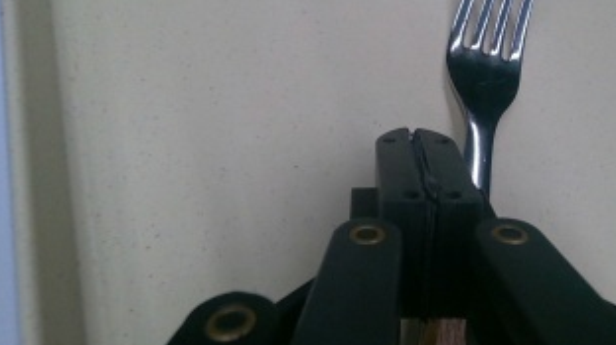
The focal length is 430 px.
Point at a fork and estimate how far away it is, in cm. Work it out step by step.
Location: (484, 62)
Endpoints: (449, 46), (523, 61)
Span in pixels = sqrt((523 - 449)^2 + (61 - 46)^2) = 76 px
True span ≈ 2.4 cm
Distance from the camera = focal length * true span / span in pixels = 430 * 2.4 / 76 = 13.6 cm
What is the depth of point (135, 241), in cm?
9.6
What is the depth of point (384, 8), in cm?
13.4
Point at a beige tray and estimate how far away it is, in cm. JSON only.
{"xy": [228, 26], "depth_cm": 12.2}
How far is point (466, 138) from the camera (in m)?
0.122
